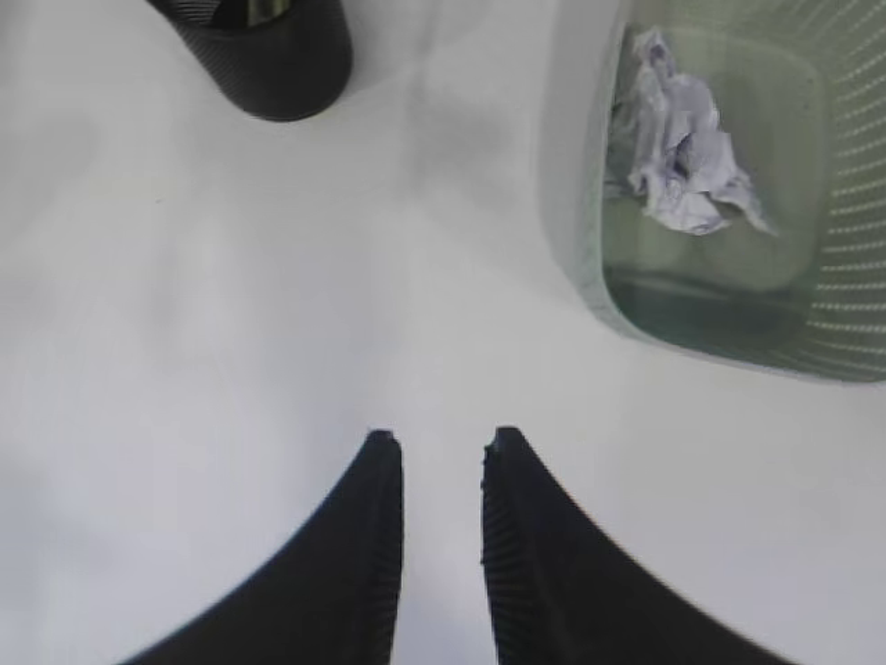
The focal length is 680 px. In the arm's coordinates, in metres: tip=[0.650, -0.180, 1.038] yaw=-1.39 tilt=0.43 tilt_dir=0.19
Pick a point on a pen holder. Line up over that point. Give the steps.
Pen holder: at (278, 63)
Going straight down, the gripper lands at: (433, 354)
Error right in the image ≈ -0.068 m
Error up in the image ≈ 0.135 m
Image right, in the arm's axes = (cos(yaw), sin(yaw)) = (cos(-1.39), sin(-1.39)) = (0.180, -0.984)
Image up, in the arm's axes = (-sin(yaw), cos(yaw)) = (0.984, 0.180)
Move = error right × image right + error up × image up = -0.068 × (0.180, -0.984) + 0.135 × (0.984, 0.180) = (0.121, 0.091) m
Target = tip + move = (0.650, -0.180) + (0.121, 0.091) = (0.771, -0.089) m
Distance to move = √(0.121² + 0.091²) = 0.151 m
Lined up before moving (within 0.02 m)? 0.151 ≥ 0.02, so no
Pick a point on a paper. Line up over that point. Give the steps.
Paper: at (685, 139)
Going straight down, the gripper lands at: (433, 354)
Error right in the image ≈ 0.120 m
Error up in the image ≈ 0.103 m
Image right, in the arm's axes = (cos(yaw), sin(yaw)) = (cos(-1.39), sin(-1.39)) = (0.180, -0.984)
Image up, in the arm's axes = (-sin(yaw), cos(yaw)) = (0.984, 0.180)
Move = error right × image right + error up × image up = 0.120 × (0.180, -0.984) + 0.103 × (0.984, 0.180) = (0.123, -0.100) m
Target = tip + move = (0.650, -0.180) + (0.123, -0.100) = (0.773, -0.280) m
Distance to move = √(0.123² + (-0.100)²) = 0.159 m
Lined up before moving (within 0.02 m)? 0.159 ≥ 0.02, so no
